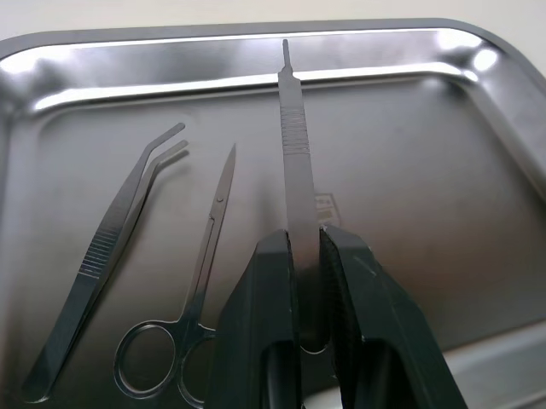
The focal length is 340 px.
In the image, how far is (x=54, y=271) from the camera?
0.398 feet

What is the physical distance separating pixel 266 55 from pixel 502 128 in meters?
0.155

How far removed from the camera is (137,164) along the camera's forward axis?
0.159 meters

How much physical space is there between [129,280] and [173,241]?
2.3 cm

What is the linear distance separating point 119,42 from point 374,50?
149 mm

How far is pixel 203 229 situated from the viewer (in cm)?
14.5

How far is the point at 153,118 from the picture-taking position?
175 millimetres

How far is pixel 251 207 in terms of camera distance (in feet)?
0.508

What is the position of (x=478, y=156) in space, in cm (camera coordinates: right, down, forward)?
(12.0, -2.8, 19.5)

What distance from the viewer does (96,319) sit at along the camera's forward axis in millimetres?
115

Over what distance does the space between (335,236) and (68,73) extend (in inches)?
6.08

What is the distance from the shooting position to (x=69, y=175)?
14.5 centimetres

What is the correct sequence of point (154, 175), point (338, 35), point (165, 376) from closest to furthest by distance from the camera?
1. point (165, 376)
2. point (154, 175)
3. point (338, 35)

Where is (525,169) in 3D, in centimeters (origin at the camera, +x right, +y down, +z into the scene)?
(14.7, -2.1, 19.5)

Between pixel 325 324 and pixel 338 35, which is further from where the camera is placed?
pixel 338 35

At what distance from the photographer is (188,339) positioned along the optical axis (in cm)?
11.6

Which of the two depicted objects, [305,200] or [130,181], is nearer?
[305,200]

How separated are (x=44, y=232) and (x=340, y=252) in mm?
116

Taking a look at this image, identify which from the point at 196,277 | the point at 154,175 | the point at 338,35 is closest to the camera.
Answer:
the point at 196,277

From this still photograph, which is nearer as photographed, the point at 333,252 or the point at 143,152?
the point at 333,252

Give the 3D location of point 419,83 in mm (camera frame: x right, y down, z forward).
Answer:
(99, -82, 226)

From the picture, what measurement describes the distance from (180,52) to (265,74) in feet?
0.160

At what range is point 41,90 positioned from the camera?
16.1 cm
